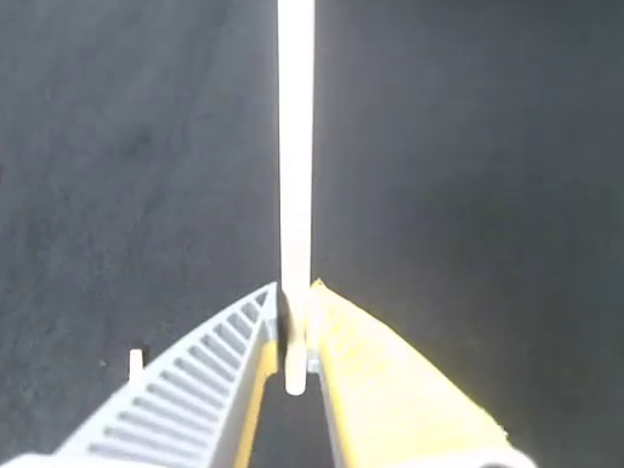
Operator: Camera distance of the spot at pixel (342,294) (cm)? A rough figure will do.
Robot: About 25 centimeters from the camera.
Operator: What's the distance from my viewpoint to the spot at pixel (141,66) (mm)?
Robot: Estimated at 240 millimeters.
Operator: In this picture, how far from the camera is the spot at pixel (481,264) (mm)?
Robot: 260 millimeters.
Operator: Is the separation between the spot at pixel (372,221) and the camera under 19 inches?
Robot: Yes.
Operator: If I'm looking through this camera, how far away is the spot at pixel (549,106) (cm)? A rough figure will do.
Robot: Somewhere near 26 centimeters.
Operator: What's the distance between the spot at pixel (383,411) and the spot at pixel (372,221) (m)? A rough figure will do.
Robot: Roughly 0.16 meters.
